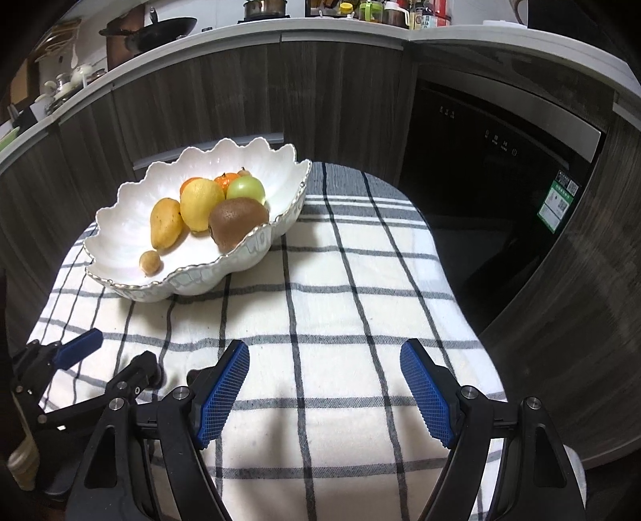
distant one of point [337, 157], point [209, 372]: point [337, 157]
point [141, 247] compared to point [194, 360], nearer: point [194, 360]
range point [222, 145] to point [209, 372] (millimetres): 350
point [438, 280] depth value (millimetres): 237
depth at point [494, 128] (millimetres): 305
point [222, 145] z distance from camera (millimetres): 319
